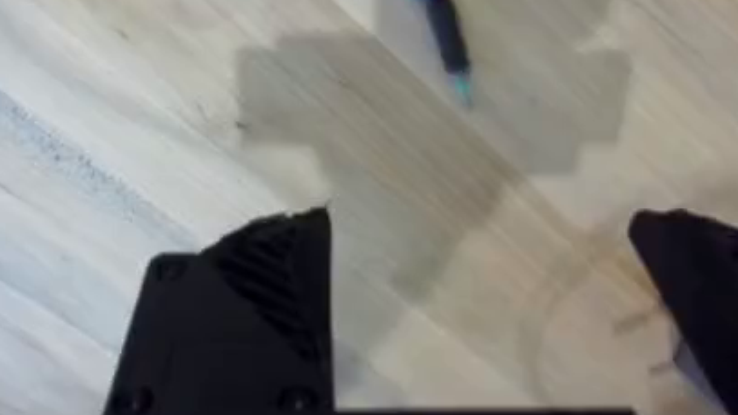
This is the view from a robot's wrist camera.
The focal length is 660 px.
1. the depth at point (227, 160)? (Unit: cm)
Approximately 32.8 centimeters.
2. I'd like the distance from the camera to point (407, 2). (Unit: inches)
Point (407, 2) sits about 11.9 inches away.
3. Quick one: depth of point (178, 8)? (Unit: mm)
Approximately 296 millimeters.
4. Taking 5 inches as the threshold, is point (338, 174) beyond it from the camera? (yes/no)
yes
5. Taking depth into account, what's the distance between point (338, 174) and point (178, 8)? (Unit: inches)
Somewhere around 4.4 inches.
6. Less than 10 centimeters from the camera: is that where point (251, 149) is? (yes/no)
no
